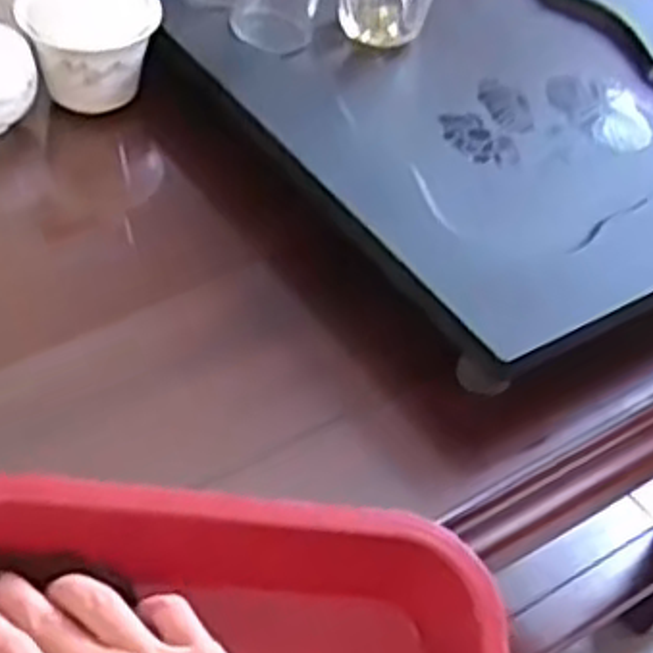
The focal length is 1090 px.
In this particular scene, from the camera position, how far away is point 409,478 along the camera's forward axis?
0.87 m

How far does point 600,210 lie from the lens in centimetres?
66.1

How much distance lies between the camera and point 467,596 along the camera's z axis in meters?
0.49

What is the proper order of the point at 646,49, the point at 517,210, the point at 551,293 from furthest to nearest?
1. the point at 646,49
2. the point at 517,210
3. the point at 551,293

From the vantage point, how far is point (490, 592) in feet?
1.59

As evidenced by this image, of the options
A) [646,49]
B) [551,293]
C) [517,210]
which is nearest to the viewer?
[551,293]

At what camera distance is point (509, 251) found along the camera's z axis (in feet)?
2.03

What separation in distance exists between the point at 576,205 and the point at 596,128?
0.246ft

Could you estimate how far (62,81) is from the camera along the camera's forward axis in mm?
719

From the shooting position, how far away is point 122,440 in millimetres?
870

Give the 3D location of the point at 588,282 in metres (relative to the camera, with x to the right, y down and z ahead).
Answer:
(0.141, -0.022, 0.604)

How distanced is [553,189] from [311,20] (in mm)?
205

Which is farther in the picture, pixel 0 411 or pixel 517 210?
pixel 0 411

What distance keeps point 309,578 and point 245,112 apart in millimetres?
312

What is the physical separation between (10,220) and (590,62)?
40.9 centimetres

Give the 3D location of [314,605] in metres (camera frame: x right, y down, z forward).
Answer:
(-0.005, 0.131, 0.499)

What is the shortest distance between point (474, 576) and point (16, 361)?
47.1 cm

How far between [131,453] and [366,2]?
0.38m

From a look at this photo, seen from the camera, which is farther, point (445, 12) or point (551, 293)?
point (445, 12)

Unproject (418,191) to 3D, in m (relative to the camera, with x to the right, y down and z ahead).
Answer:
(0.053, -0.076, 0.649)

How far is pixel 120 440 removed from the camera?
87.0 centimetres

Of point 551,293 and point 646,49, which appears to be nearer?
point 551,293

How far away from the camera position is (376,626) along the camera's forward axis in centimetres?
49.8
